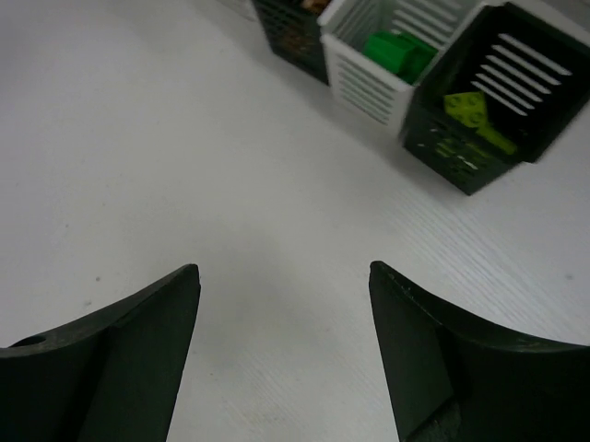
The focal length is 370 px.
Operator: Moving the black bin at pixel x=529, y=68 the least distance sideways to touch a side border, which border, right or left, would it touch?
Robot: right
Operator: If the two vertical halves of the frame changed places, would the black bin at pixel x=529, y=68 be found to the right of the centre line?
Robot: no
